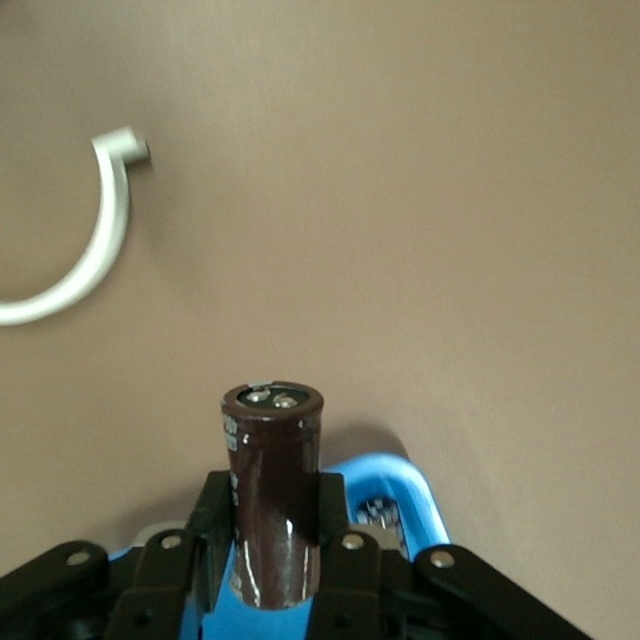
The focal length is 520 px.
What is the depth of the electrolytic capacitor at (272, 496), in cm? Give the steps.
Real size ≈ 6.6 cm
Endpoints: (272, 382), (272, 610)
Apparent size = 610 - 382 = 228 px
Depth = focal length * real size / apparent size = 520 * 6.6 / 228 = 15.1 cm
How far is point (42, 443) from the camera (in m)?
0.366
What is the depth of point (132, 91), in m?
0.331
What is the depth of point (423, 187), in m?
0.346
